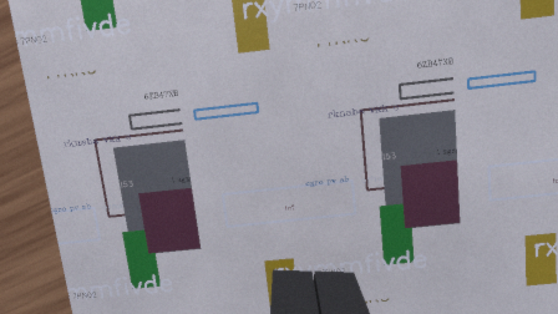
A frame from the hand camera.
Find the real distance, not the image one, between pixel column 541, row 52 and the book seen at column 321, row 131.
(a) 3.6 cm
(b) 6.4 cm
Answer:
b
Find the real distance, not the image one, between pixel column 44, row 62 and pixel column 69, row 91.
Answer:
1.0 cm
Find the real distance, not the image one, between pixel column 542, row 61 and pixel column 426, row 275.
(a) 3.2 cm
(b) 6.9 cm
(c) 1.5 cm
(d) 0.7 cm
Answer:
b
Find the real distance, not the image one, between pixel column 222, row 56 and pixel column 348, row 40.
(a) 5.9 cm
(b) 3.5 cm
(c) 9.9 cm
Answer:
b
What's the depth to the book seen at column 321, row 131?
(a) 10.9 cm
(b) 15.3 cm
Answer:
a
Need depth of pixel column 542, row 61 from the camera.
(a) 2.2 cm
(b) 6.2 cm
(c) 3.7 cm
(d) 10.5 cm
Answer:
d
